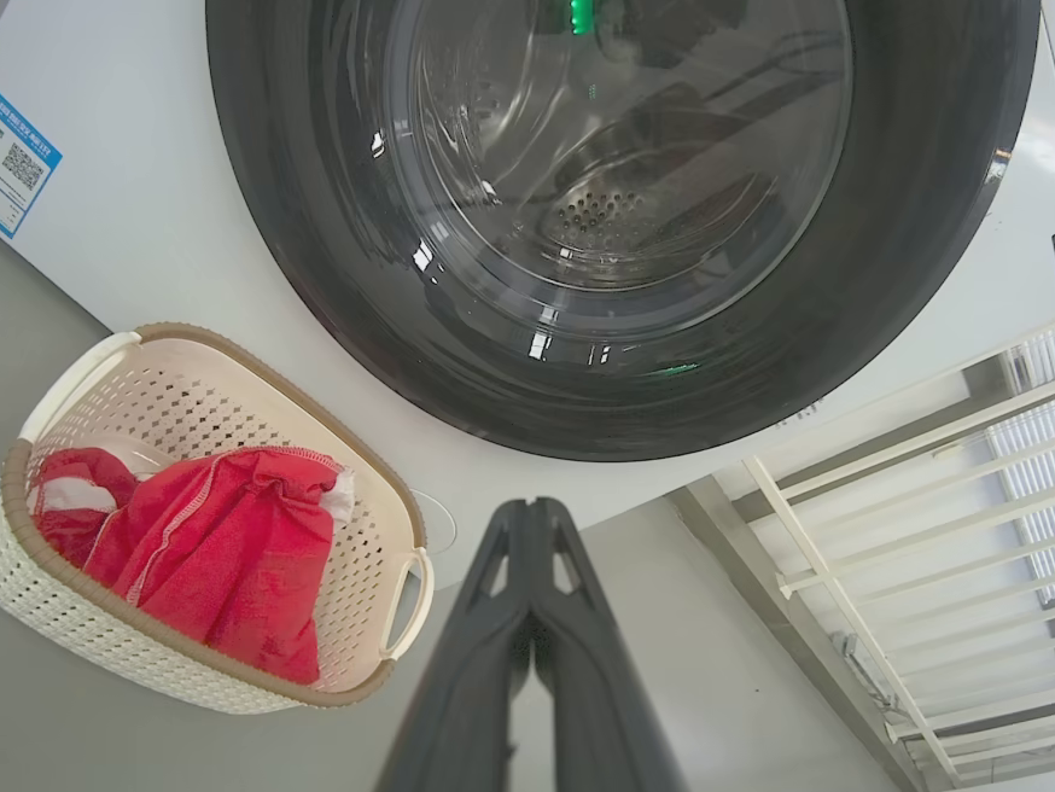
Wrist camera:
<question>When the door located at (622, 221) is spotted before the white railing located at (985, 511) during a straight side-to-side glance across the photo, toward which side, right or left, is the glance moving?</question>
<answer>Right.</answer>
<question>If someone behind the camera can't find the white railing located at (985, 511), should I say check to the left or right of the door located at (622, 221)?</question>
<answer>Right.</answer>
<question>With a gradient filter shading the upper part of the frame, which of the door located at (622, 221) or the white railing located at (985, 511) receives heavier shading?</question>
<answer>The door.</answer>
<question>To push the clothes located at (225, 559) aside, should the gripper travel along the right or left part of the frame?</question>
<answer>Left.</answer>
